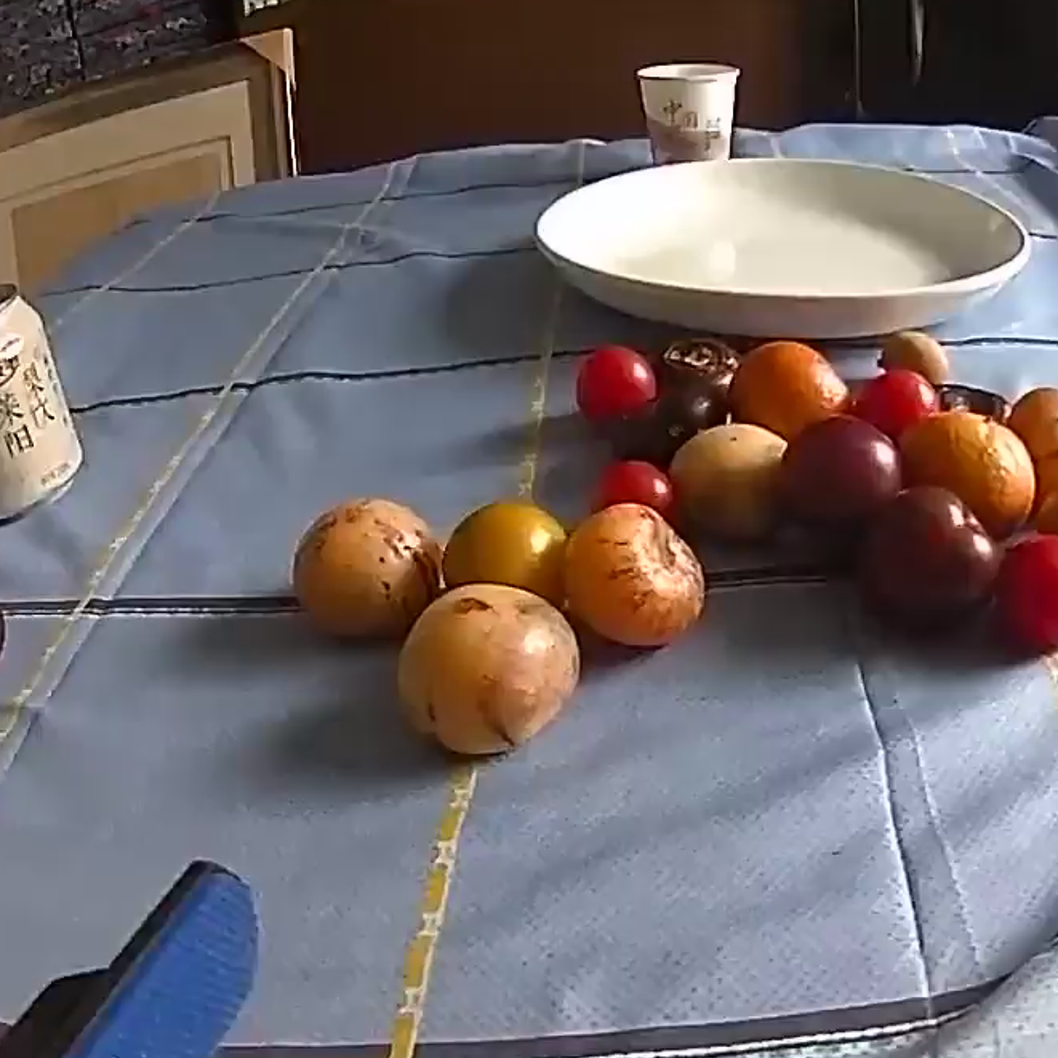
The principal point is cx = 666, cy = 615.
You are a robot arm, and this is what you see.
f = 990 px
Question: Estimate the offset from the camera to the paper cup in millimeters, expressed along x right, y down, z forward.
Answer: (19, -349, 623)

